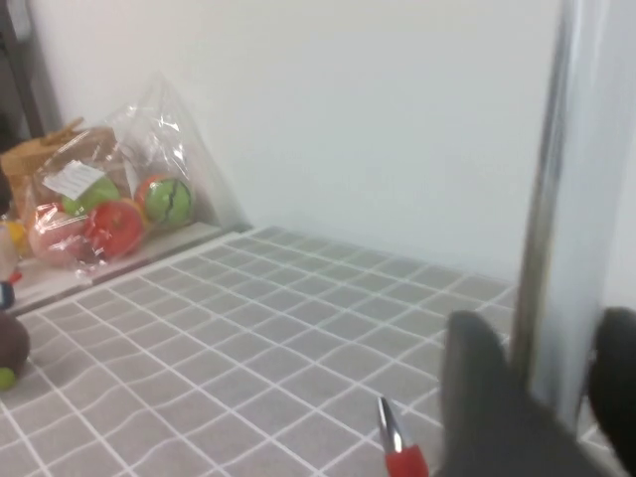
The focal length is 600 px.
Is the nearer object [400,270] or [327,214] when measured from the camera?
[400,270]

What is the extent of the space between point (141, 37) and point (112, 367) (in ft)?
2.042

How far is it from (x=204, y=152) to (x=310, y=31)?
1.020ft

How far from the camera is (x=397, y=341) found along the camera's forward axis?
47.3cm

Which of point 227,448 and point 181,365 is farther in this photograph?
point 181,365

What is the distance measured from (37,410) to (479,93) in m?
0.437

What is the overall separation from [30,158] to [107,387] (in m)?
0.540

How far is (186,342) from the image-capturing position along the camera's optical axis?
0.530m

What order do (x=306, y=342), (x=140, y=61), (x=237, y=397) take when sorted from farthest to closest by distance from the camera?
(x=140, y=61) > (x=306, y=342) > (x=237, y=397)

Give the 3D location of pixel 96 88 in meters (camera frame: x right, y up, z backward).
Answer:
(-0.405, 0.298, -1.150)

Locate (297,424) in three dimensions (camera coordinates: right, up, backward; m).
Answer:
(-0.008, -0.116, -0.387)

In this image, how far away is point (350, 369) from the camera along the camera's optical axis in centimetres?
44.4

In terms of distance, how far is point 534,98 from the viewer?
1.570ft

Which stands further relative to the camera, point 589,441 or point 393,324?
point 393,324

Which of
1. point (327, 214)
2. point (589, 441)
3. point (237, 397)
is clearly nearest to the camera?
point (589, 441)

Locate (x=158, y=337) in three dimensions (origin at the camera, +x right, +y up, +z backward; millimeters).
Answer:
(-138, -84, -550)

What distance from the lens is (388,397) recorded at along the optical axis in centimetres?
40.1

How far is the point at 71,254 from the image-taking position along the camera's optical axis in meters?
0.809

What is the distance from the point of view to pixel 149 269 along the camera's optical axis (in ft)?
2.413

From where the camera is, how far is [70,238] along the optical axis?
2.657ft

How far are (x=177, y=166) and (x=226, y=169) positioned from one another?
0.100 meters

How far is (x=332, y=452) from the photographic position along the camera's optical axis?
35.5cm

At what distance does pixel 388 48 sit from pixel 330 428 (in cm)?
36.8
